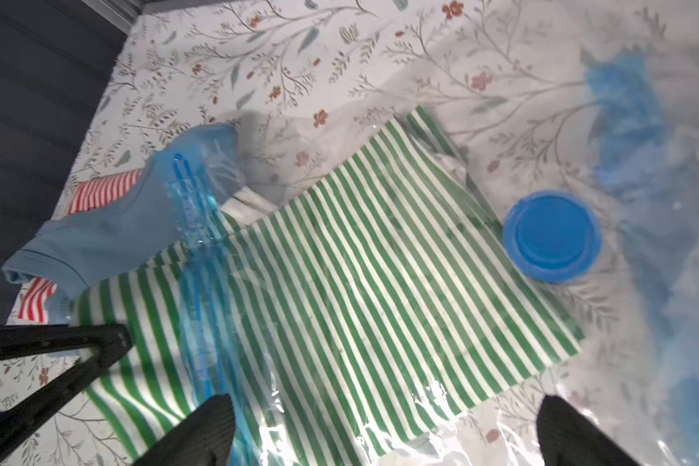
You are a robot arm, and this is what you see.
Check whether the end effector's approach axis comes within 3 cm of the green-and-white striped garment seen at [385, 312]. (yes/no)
no
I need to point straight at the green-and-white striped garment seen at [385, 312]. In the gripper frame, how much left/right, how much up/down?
0.5 cm left, 6.0 cm down
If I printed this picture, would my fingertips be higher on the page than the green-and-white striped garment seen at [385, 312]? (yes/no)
no
